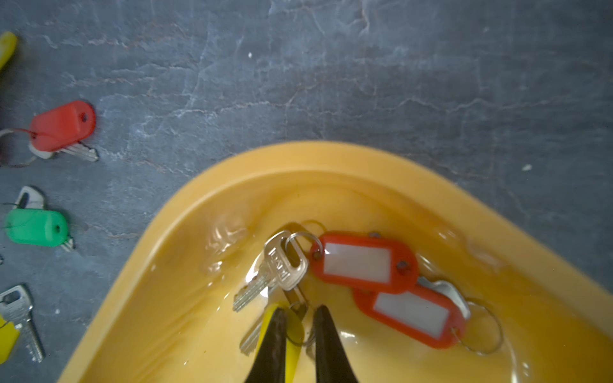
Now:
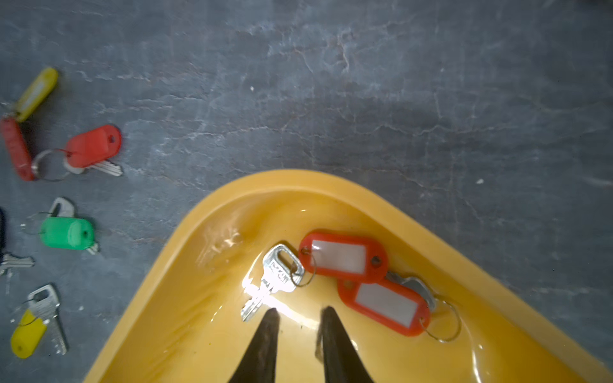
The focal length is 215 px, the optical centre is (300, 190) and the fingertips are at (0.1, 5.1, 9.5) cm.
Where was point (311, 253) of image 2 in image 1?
[323, 258]
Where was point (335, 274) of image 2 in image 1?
[350, 282]
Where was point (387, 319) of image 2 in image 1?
[412, 329]
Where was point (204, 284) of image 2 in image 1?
[195, 287]
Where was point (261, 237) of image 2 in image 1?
[263, 232]
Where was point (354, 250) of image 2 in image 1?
[374, 251]
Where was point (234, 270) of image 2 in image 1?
[231, 270]
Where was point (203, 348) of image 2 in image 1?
[198, 356]
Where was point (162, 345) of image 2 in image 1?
[149, 354]
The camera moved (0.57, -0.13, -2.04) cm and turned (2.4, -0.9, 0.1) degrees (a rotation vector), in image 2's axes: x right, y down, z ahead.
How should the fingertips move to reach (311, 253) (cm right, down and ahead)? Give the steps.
In image 1: (323, 258)
Lens distortion: small
With the camera's turn undone = (323, 258) rotated by (-2.4, 0.9, -0.1) degrees = (327, 268)
Disparity in x = 327 − 311 = 16 px
Pixels from centre = 327 − 300 = 27 px
Depth = (focal length × move right − pixels from centre × move ahead) ÷ disparity = (215 × 0.57 − 27 × (-2.04)) ÷ 16 = (122.55 − (-55.08)) ÷ 16 = 177.63 ÷ 16 = 11.1 cm
Right of the camera ≈ 0.6 cm
Down from the camera ≈ 3.0 cm
From the fingertips = (right, down, depth) − fingertips = (0.6, 3.0, 11.1) − (0.1, 5.1, 9.5) = (0.5, -2.1, 1.6) cm
If I closed now, would that point be between the fingertips? no
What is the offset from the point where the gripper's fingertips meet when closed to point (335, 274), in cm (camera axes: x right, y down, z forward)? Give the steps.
In image 1: (350, 282)
Lens distortion: small
With the camera's turn undone = (350, 282) rotated by (-2.4, 0.9, -0.1) degrees = (355, 293)
Disparity in x = 355 − 335 = 20 px
Pixels from centre = 355 − 300 = 55 px
Depth = (focal length × move right − pixels from centre × move ahead) ÷ disparity = (215 × 0.57 − 55 × (-2.04)) ÷ 20 = (122.55 − (-112.2)) ÷ 20 = 234.75 ÷ 20 = 11.7 cm
Right of the camera ≈ 1.9 cm
Down from the camera ≈ 4.3 cm
From the fingertips = (right, down, depth) − fingertips = (1.9, 4.3, 11.7) − (0.1, 5.1, 9.5) = (1.8, -0.8, 2.2) cm
If I closed now, would that point be between the fingertips? no
